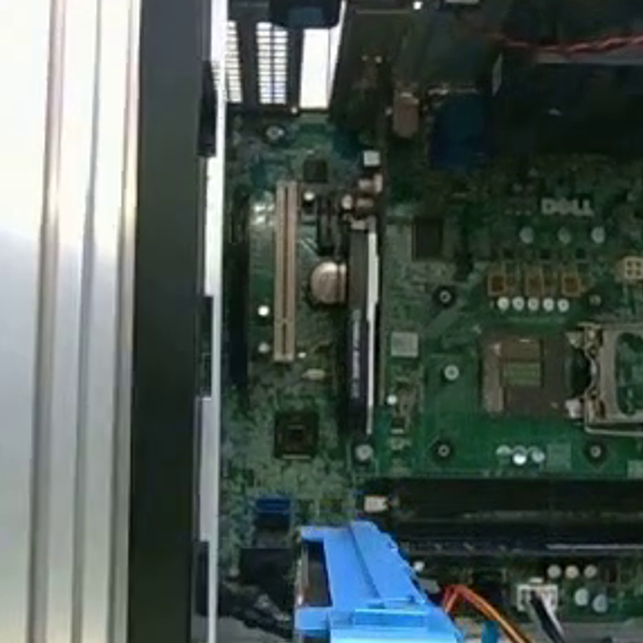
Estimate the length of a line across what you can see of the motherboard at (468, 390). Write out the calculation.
Physical span ~ 20.7 cm
Edges: (463, 580), (475, 144)
Span in pixels = sqrt((475 - 463)**2 + (580 - 144)**2) = 436 px
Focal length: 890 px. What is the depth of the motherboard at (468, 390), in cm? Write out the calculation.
Depth = focal length * physical span / span in pixels = 890 * 20.7 / 436 = 42.3 cm
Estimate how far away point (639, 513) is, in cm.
42.8
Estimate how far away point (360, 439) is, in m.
0.43
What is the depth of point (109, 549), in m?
0.44
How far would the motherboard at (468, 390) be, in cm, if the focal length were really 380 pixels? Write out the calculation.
Depth = focal length * physical span / span in pixels = 380 * 20.7 / 436 = 18.0 cm
